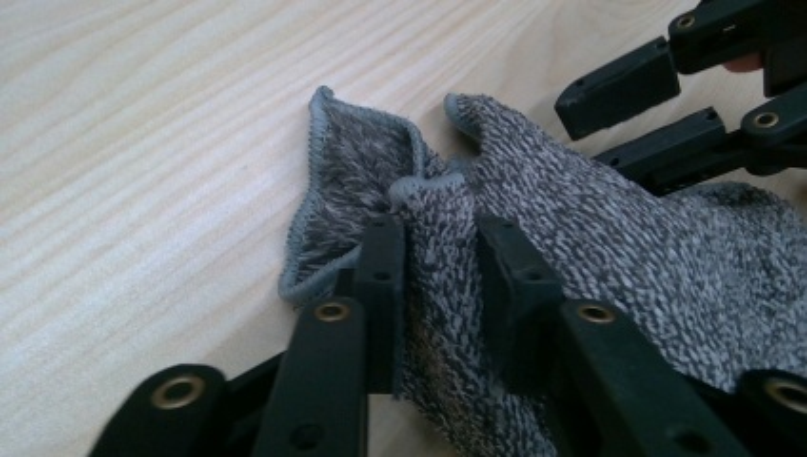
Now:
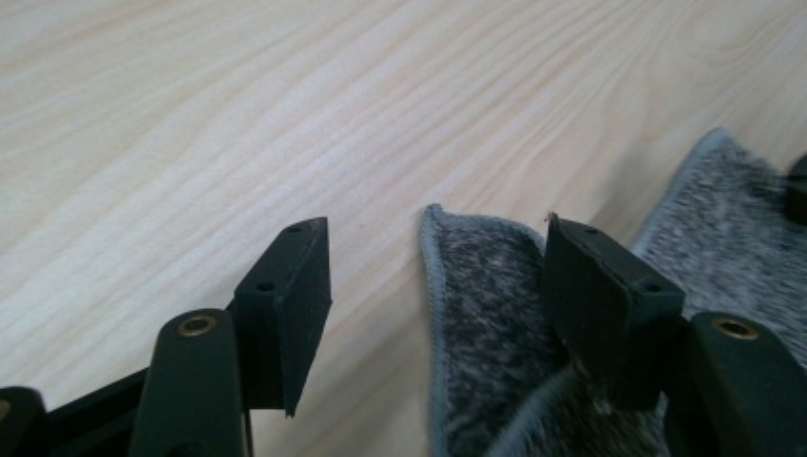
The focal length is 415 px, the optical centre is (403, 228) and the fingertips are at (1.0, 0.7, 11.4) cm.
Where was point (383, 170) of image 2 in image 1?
[272, 114]
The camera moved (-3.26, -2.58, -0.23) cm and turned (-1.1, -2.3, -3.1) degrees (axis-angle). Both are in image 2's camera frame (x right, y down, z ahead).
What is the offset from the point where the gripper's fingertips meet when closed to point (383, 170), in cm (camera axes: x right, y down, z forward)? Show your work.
Same point in image 1: (272, 114)
Lens distortion: small
Corrected for the turn = (272, 114) rotated by (1.1, 2.3, 3.1) degrees = (296, 100)
Disparity in x = 296 − 383 = -87 px
Pixels from centre = 296 − 403 = -107 px
Depth = (focal length × move right − pixels from centre × move ahead) / disparity = (415 × (-3.26) − (-107) × (-0.23)) / (-87) = (-1352.9 − 24.61) / (-87) = -1377.51 / (-87) = 15.8 cm
Right of the camera = (x − centre x) × depth / focal length = (383 − 403) × 15.8 / 415 = -0.8 cm
Down from the camera = (y − centre y) × depth / focal length = (170 − 228) × 15.8 / 415 = -2.2 cm
From the fingertips = (right, down, depth) − fingertips = (-0.8, -2.2, 15.8) − (1.0, 0.7, 11.4) = (-1.8, -2.9, 4.4) cm
Between the fingers? no
